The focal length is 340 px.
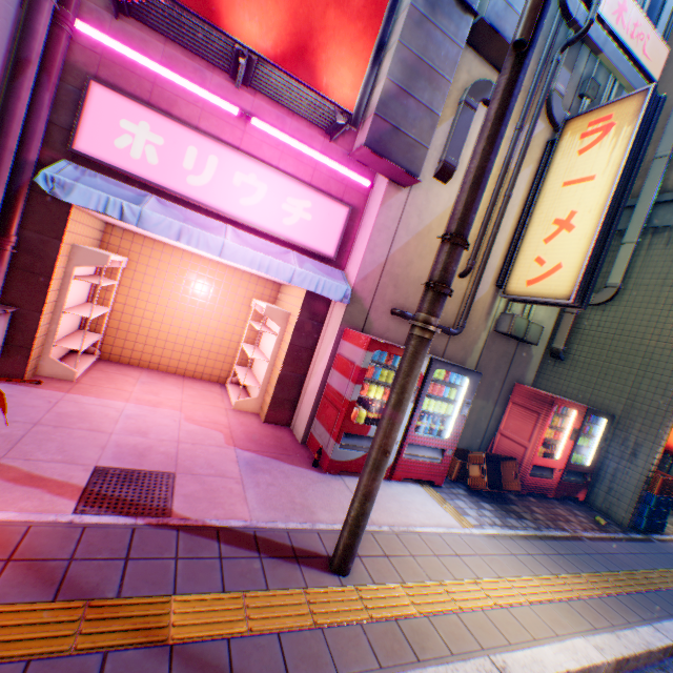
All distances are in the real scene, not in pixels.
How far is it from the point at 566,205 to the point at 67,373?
8424 mm

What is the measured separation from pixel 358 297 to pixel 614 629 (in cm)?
499

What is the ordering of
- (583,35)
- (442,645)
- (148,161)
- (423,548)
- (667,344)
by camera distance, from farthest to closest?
(667,344), (583,35), (148,161), (423,548), (442,645)

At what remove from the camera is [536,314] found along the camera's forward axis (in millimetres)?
7285

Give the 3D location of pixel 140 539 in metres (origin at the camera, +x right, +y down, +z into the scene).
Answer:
(-1.59, 1.65, 2.72)

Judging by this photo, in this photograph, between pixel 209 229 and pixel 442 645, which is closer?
pixel 442 645

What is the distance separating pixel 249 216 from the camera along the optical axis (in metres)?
5.08

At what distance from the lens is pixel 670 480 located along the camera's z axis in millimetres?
7098

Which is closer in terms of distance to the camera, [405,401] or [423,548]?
[405,401]

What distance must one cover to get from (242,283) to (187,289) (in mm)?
1091

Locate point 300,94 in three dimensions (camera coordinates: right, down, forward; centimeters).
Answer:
(-50, -333, 462)

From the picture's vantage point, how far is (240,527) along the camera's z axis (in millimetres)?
3234

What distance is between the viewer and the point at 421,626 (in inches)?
110

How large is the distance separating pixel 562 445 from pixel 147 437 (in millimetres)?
7652

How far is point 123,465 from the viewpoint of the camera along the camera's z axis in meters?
3.57

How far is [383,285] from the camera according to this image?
5.71 meters

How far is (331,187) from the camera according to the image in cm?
560

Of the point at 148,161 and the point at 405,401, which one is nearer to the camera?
the point at 405,401

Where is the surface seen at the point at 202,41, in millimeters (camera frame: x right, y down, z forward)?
(-1684, -3705, 4227)

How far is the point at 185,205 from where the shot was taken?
4.84 m

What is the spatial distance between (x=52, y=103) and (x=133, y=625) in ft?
17.0

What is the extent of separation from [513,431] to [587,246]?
12.7 ft

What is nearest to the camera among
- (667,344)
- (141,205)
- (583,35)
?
(141,205)
